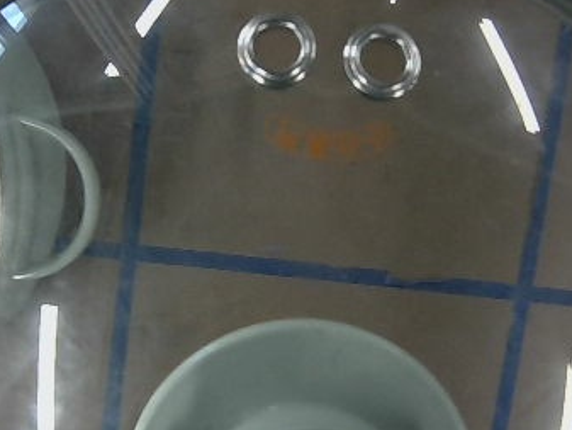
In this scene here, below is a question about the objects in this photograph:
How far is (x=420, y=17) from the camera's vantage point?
19.0 cm

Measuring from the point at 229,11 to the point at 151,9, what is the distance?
19 millimetres

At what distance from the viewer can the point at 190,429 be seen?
149 millimetres

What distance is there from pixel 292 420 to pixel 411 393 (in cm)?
2.5

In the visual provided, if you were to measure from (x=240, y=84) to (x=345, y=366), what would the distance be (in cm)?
8.9

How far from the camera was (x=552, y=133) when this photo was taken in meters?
0.21

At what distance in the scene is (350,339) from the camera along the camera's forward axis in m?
0.15

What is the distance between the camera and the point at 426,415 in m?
0.15

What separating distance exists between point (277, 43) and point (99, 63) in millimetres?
45

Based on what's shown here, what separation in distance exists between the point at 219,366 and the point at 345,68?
3.54 inches

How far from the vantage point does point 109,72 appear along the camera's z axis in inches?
7.84

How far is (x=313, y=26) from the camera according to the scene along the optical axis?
0.19 metres

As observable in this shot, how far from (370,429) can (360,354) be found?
0.01 m

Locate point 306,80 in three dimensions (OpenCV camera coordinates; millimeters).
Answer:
(5, -35, 207)

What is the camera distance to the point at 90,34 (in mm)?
189

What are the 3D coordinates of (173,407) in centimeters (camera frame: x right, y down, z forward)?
(-2.2, 3.7, 15.2)

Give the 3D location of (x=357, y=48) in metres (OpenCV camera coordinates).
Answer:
(0.018, -0.042, 0.199)

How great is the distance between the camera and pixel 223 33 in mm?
195
